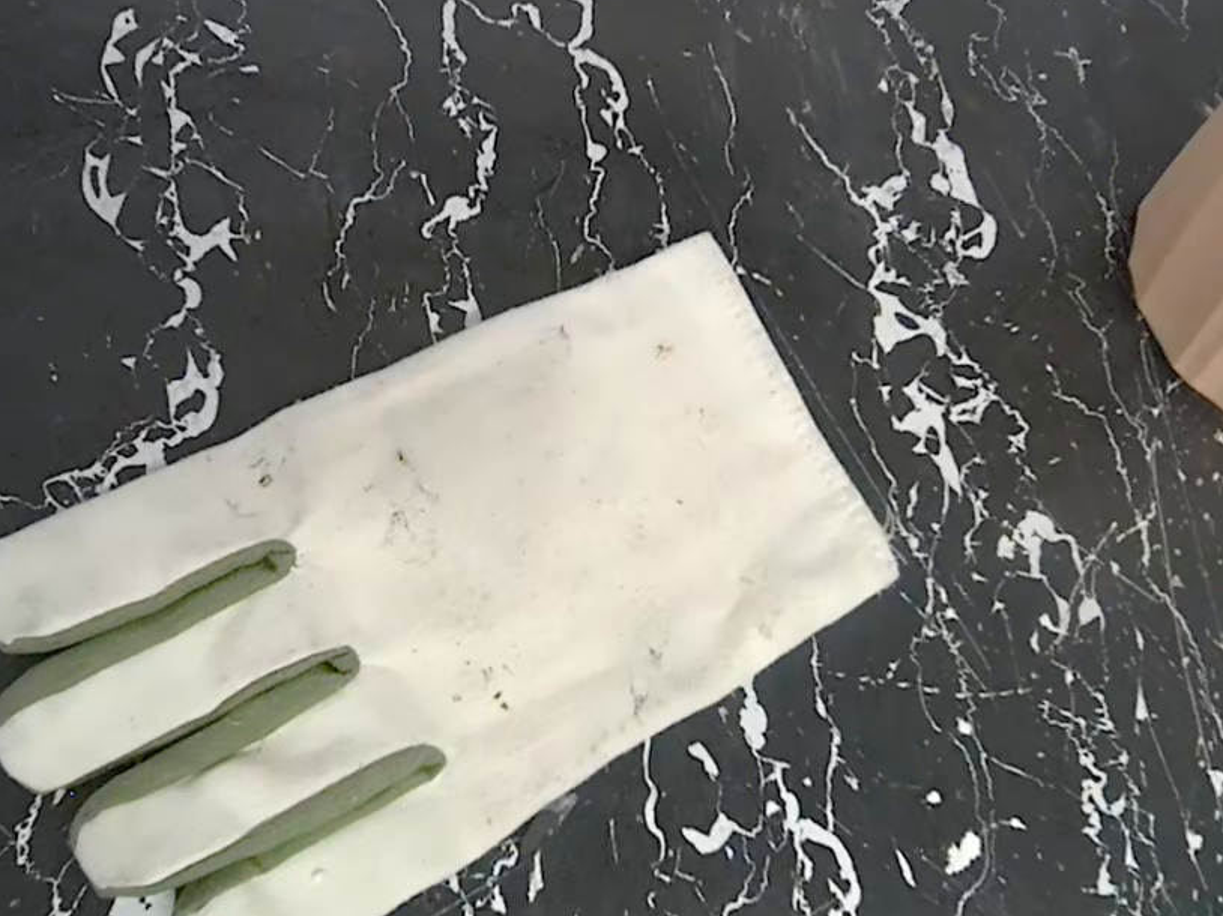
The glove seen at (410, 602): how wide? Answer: 13.3cm.
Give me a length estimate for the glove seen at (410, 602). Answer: 24.6cm.
